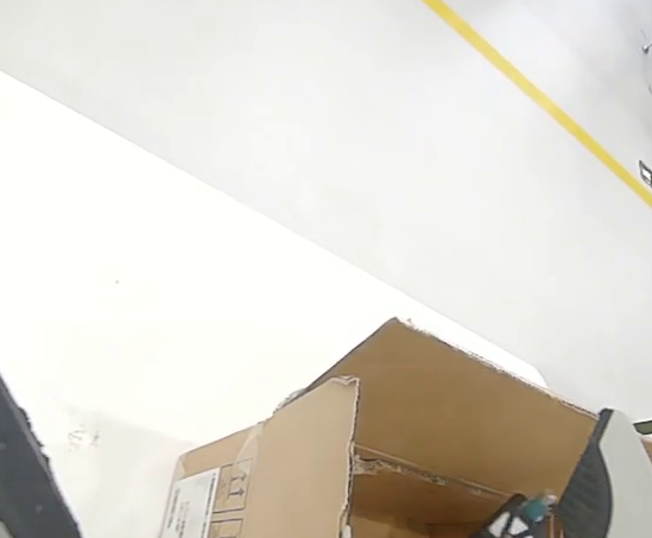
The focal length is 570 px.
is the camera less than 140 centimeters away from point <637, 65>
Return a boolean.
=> False
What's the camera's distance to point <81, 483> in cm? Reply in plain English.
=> The distance between the lens and point <81, 483> is 41.1 centimeters.
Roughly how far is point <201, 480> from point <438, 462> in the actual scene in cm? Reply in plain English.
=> A straight line from point <201, 480> to point <438, 462> would be 17.4 centimeters long.
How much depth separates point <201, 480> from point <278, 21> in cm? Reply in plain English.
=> How much farther point <278, 21> is than point <201, 480> from the camera: 132.3 centimeters.
